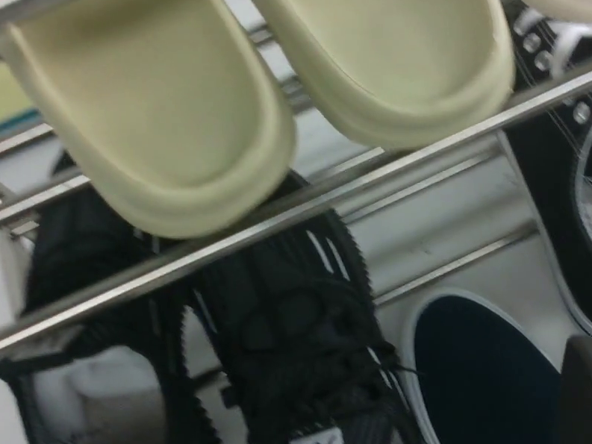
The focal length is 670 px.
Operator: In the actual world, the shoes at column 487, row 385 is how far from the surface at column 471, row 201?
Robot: around 13.8 centimetres
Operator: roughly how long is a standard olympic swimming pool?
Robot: an olympic pool is 50 metres long.
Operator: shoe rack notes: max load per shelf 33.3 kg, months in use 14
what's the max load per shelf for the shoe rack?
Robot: 33.3 kg
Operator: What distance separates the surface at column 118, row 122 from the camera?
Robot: around 27.8 centimetres
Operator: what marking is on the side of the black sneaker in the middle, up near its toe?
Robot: short white stripes
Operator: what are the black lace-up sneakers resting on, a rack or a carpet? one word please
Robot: rack
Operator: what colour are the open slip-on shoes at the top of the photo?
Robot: they're a pale cream yellow.
